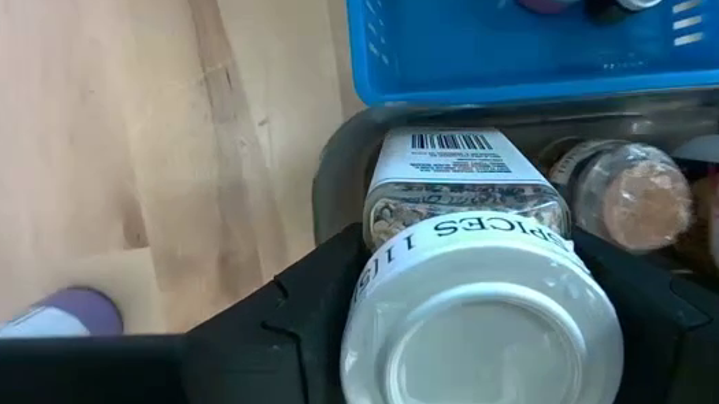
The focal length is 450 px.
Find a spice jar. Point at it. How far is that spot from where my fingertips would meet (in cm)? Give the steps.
Where the fingertips would meet: at (469, 246), depth ≈ 10.9 cm
Spice jar: at (462, 222), depth ≈ 7.0 cm
Forward = object depth - fingertip depth = 7.0 - 10.9 = -3.9 cm
Right of the fingertips ≈ -0.5 cm
Down from the fingertips ≈ -1.0 cm
Straight-line distance = √(forward² + right² + down²) = √((-3.9)² + (-0.5)² + (-1.0)²) = 4.1 cm
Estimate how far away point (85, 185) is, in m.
0.180
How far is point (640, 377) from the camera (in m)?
0.069
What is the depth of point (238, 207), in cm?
18.8
